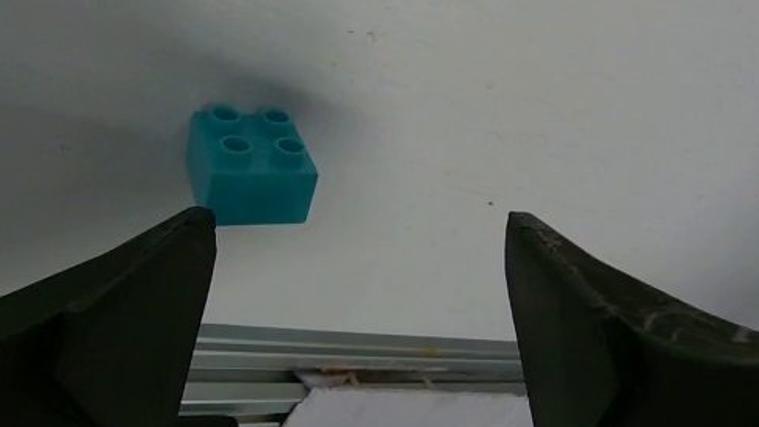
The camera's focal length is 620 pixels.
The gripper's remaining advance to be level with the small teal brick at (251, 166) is 0.9 inches.
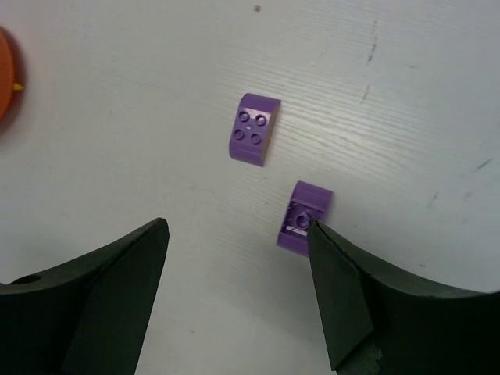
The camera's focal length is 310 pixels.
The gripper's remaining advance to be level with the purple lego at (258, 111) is 5.6 inches.
